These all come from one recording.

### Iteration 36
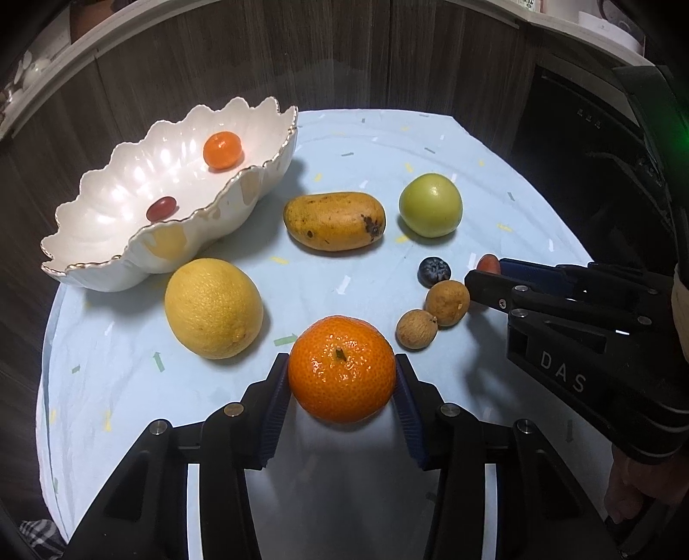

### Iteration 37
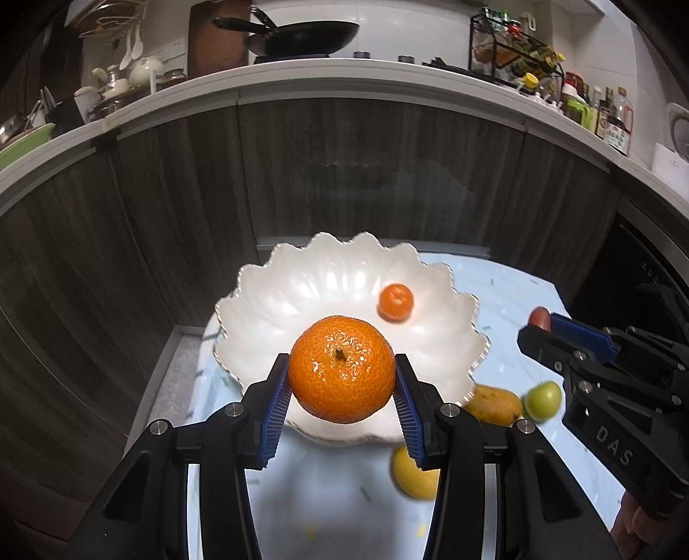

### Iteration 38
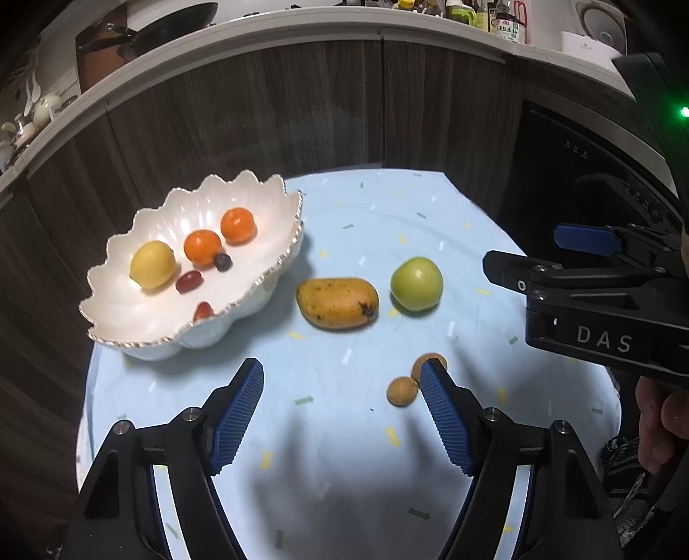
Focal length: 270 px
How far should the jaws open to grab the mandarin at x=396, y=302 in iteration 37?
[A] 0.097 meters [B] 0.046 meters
[B] 0.046 meters

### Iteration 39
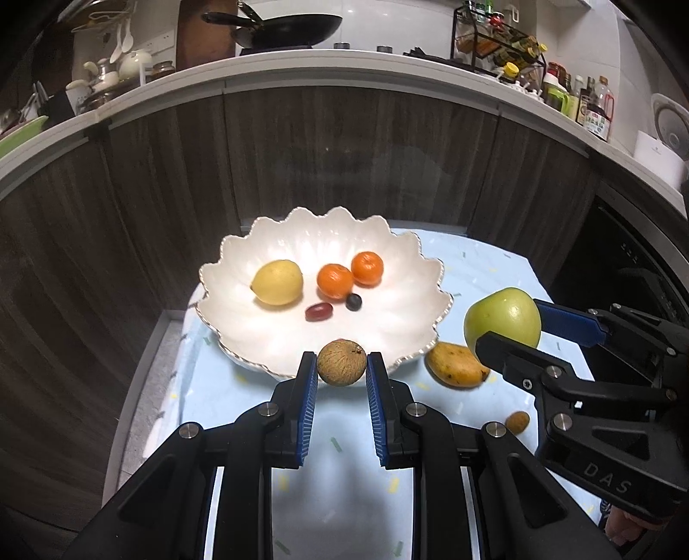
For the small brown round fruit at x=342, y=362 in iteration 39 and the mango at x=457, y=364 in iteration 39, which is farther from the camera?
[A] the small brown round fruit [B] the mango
[B] the mango
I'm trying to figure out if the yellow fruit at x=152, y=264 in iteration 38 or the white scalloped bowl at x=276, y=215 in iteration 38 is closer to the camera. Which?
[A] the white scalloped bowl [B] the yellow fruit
[B] the yellow fruit
